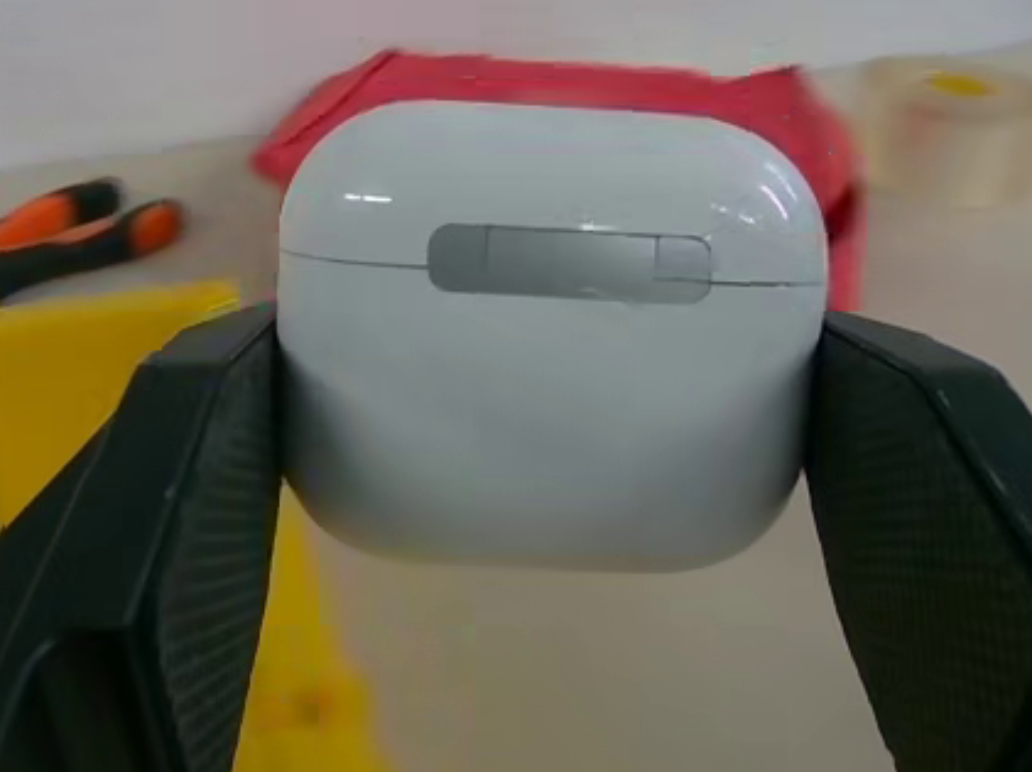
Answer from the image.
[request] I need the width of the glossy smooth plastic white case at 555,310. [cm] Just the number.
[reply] 5.0
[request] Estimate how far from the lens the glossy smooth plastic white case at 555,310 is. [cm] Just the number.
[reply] 8.7
